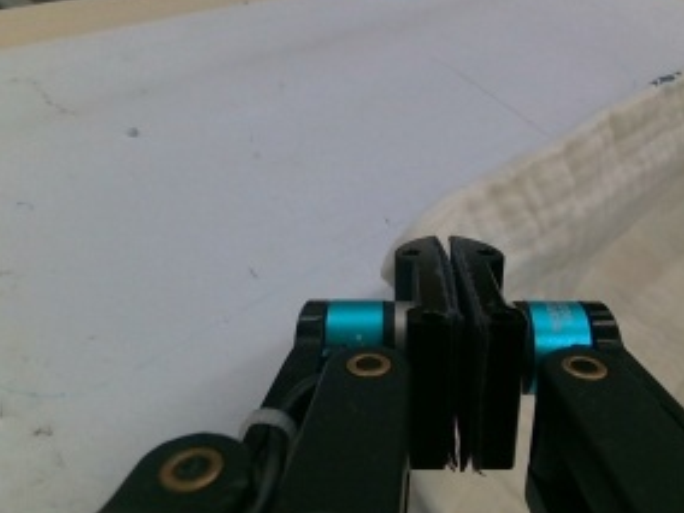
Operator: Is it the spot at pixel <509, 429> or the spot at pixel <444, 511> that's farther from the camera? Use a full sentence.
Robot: From the camera's viewpoint, the farther of the spot at pixel <509, 429> and the spot at pixel <444, 511> is the spot at pixel <444, 511>.
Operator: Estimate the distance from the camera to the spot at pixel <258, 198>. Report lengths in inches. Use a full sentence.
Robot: The camera depth at the spot at pixel <258, 198> is 9.4 in.
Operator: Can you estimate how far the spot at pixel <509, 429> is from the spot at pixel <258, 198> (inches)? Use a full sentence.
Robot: A string stretched from the spot at pixel <258, 198> to the spot at pixel <509, 429> would measure 7.1 in.
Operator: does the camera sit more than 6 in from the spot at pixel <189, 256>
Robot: yes
